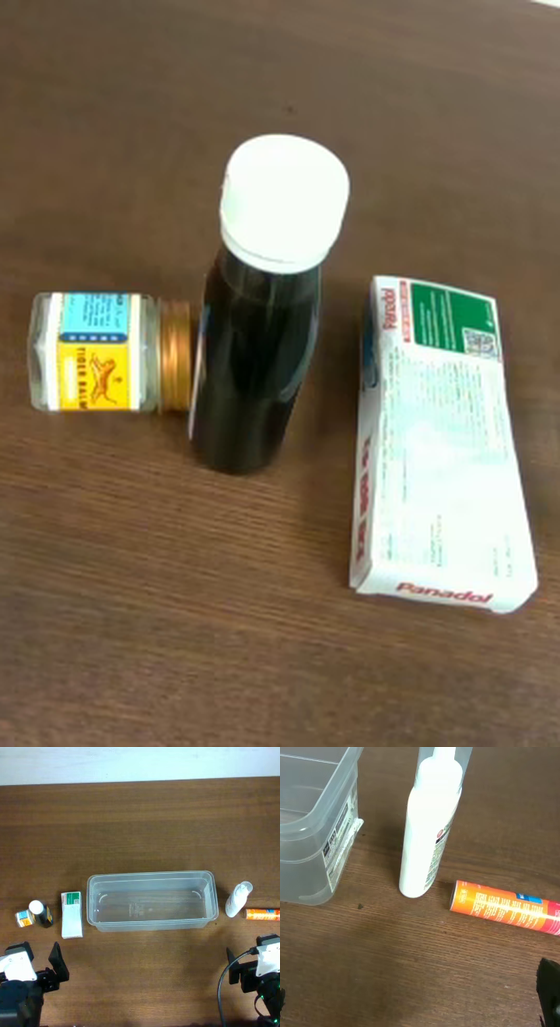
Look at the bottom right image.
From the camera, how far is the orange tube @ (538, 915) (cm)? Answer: It's roughly 19.8 centimetres from the lens.
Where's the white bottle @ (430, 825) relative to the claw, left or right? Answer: Right, I think.
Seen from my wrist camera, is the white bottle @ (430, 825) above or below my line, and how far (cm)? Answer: It's 4.0 centimetres up.
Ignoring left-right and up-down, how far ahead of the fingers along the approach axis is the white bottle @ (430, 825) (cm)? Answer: 8.9 centimetres or so.
